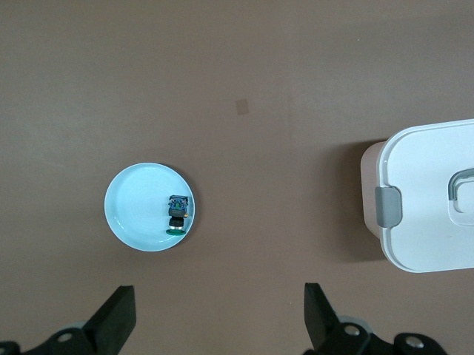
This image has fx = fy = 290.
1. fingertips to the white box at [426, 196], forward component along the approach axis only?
About 281 mm
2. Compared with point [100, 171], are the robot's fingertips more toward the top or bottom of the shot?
Bottom
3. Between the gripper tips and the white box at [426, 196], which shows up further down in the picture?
The gripper tips
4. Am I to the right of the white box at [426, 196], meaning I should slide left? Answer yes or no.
No
